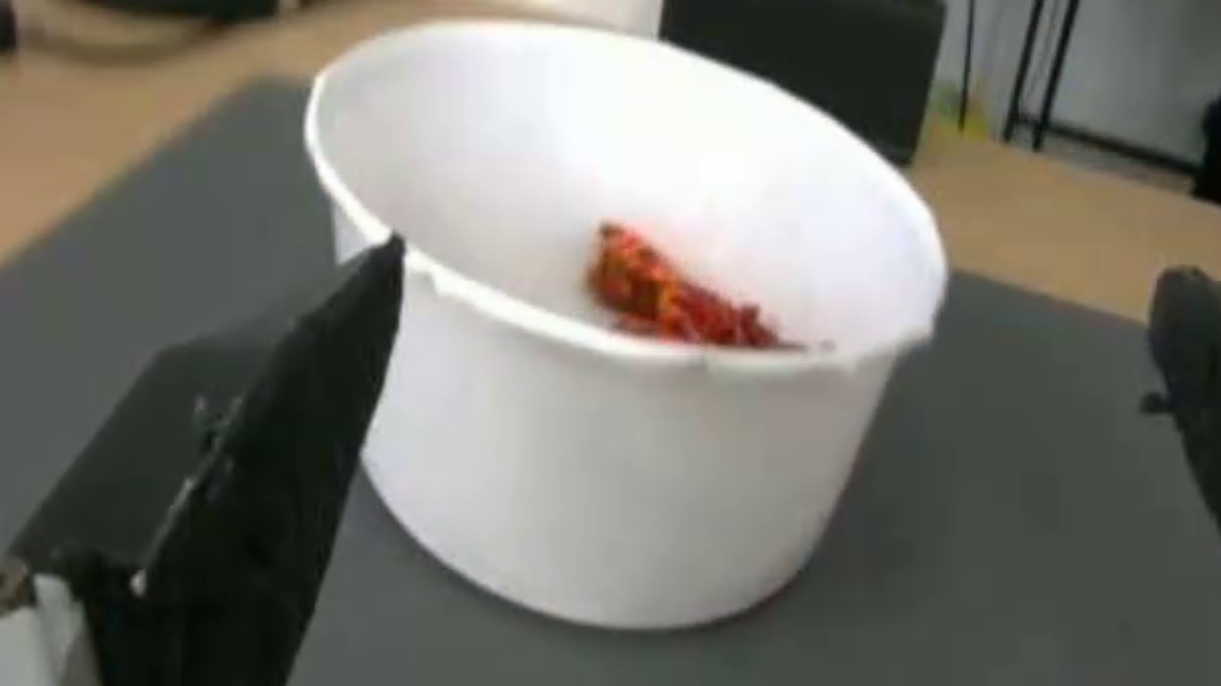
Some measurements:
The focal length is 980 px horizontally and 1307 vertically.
the white bowl - width: 19 cm
the white bowl z distance from camera: 29 cm
